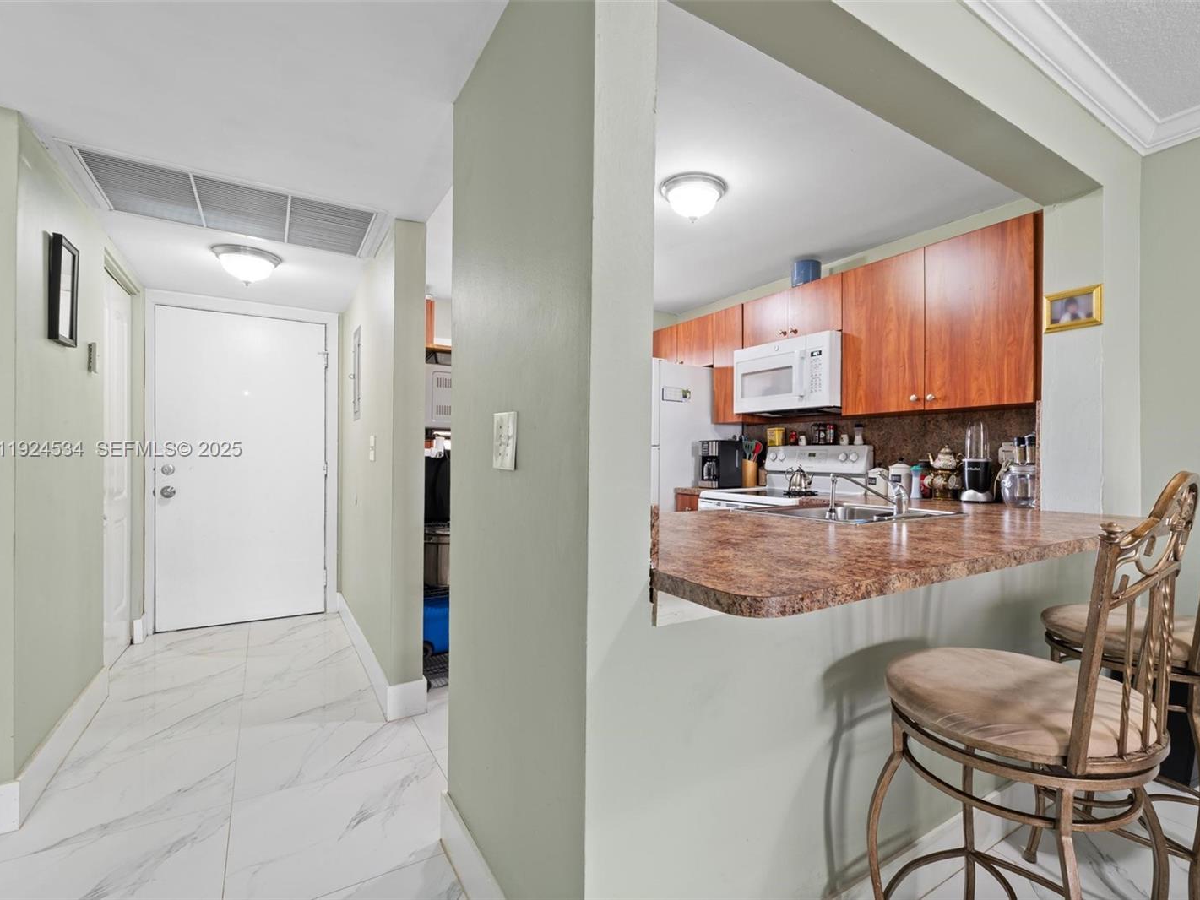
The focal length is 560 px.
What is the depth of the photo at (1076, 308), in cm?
222.7
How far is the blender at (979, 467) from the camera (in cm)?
264.3
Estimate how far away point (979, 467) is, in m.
2.571
